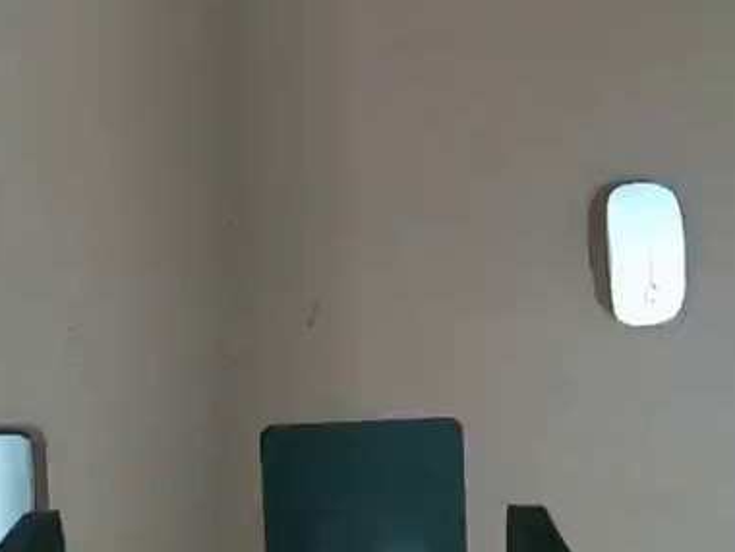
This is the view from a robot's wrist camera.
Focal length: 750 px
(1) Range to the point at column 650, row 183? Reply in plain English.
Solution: Approximately 609mm.
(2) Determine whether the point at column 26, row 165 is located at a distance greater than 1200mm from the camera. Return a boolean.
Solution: false
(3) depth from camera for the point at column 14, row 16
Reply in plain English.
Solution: That's 582mm.
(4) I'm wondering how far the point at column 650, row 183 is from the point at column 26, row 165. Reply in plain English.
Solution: Straight line: 504mm.
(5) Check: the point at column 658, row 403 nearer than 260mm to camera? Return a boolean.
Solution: false
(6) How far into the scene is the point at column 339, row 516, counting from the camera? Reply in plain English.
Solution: The camera is 611mm from the point at column 339, row 516.
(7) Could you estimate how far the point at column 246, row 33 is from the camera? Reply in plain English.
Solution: I'd estimate 590mm.
